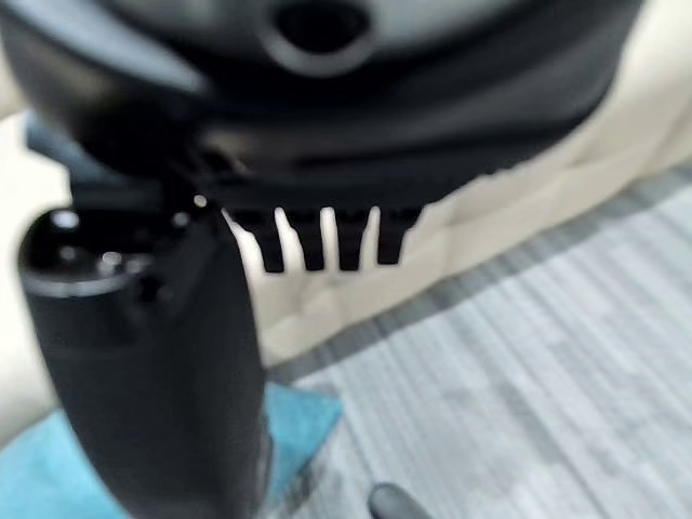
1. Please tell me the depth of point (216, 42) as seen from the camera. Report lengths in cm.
4 centimetres
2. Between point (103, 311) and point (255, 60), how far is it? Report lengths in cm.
4 centimetres
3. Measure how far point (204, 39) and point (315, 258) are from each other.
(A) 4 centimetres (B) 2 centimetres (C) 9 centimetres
(C) 9 centimetres
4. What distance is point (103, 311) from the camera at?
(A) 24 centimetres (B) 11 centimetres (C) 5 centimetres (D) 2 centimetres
(C) 5 centimetres
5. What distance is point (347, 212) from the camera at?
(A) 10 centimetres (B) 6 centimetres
(A) 10 centimetres
